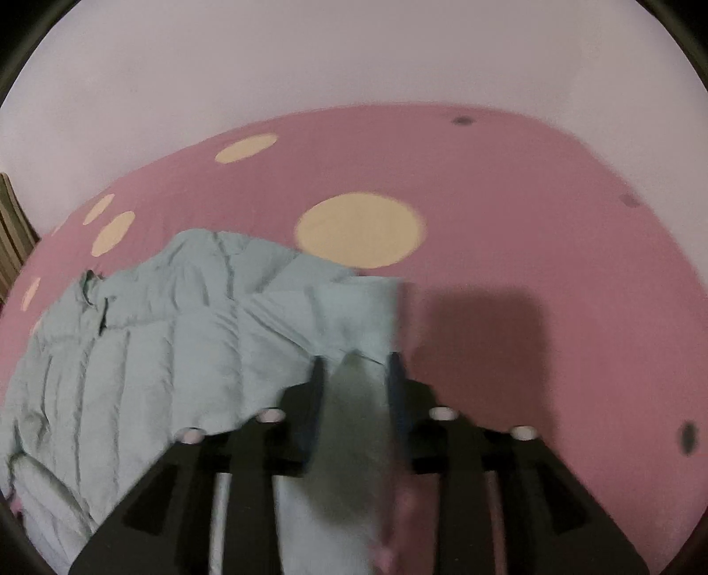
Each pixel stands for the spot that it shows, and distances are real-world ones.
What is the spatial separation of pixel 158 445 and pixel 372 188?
0.970 ft

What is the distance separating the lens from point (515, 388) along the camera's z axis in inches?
5.62

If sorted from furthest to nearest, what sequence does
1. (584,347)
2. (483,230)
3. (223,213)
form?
(223,213) > (483,230) > (584,347)

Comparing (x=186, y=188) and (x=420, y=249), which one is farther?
(x=186, y=188)

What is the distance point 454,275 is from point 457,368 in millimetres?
75

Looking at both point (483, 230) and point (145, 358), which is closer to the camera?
point (145, 358)

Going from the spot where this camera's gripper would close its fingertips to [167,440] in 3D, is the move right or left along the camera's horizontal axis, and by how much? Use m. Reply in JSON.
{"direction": "left", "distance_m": 0.119}

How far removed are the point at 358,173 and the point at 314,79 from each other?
358 mm

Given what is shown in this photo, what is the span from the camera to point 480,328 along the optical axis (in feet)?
0.557

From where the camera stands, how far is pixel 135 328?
17.1 centimetres

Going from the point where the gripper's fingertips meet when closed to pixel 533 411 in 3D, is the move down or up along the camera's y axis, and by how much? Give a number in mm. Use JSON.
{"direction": "down", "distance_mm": 35}

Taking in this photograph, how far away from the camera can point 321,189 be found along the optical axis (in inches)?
10.96

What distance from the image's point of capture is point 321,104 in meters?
0.484

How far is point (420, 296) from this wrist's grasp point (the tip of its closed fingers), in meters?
0.082

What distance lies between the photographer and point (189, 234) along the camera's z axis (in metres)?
0.227

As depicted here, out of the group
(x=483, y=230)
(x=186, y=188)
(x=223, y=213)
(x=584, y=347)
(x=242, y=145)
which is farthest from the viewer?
(x=242, y=145)

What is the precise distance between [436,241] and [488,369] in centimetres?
11.6

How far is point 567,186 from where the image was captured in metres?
0.280

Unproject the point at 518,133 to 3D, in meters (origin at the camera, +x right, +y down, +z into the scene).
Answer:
(0.316, -0.319, 0.391)

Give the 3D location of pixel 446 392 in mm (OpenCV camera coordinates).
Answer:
(52, 56, 148)

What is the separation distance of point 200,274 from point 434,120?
458 mm

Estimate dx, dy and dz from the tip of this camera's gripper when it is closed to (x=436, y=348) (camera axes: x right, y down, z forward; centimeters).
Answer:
(4.9, -0.4, 3.6)

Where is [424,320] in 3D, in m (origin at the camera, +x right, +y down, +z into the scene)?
(0.044, 0.016, 0.177)

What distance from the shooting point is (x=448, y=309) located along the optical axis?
18.1 centimetres

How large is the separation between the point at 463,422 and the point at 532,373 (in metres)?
0.113

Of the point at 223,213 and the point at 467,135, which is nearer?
the point at 223,213

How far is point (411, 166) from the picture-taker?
0.298 metres
